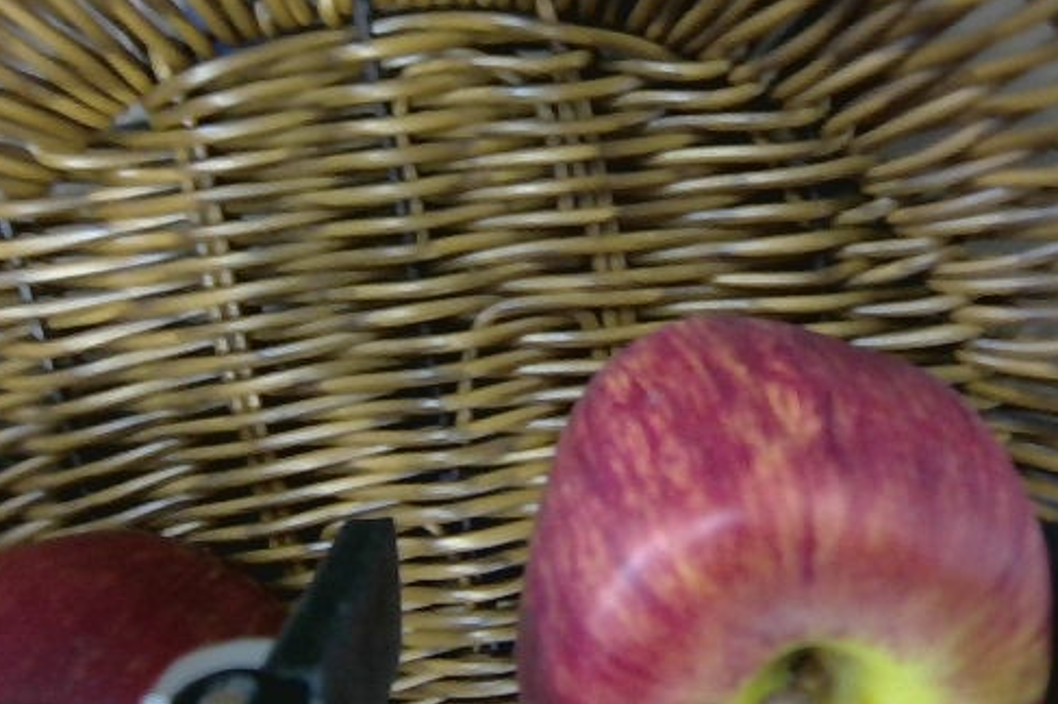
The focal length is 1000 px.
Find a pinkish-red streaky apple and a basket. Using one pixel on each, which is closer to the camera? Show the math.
Pinkish-red streaky apple: pixel (791, 542), depth ≈ 11.3 cm
Basket: pixel (374, 53), depth ≈ 16.9 cm
Comparison: 11.3 < 16.9
Closer: pinkish-red streaky apple
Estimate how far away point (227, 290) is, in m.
0.173
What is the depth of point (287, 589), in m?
0.180
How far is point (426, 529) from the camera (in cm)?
18.1
